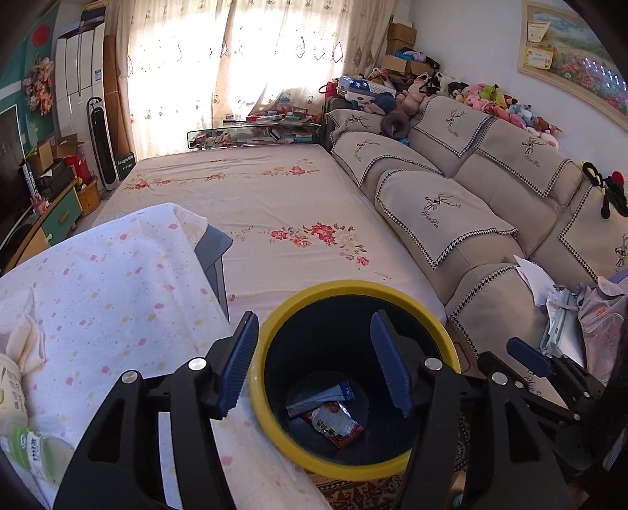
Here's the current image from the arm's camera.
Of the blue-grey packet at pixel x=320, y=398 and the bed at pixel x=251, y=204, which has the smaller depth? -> Looking at the blue-grey packet at pixel x=320, y=398 and the bed at pixel x=251, y=204, what sits nearer the lens is the blue-grey packet.
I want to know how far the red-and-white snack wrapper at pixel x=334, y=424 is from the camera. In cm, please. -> In this image, the depth of the red-and-white snack wrapper at pixel x=334, y=424 is roughly 32.8 cm.
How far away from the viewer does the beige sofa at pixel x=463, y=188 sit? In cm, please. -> The beige sofa at pixel x=463, y=188 appears at a camera distance of 112.2 cm.
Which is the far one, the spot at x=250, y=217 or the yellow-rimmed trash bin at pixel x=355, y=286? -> Measured from the camera, the farther of the spot at x=250, y=217 and the yellow-rimmed trash bin at pixel x=355, y=286 is the spot at x=250, y=217.
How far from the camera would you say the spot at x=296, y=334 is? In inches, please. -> The range from the camera to the spot at x=296, y=334 is 11.5 in.
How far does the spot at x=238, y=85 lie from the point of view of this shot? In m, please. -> The spot at x=238, y=85 has a depth from the camera of 1.904 m.
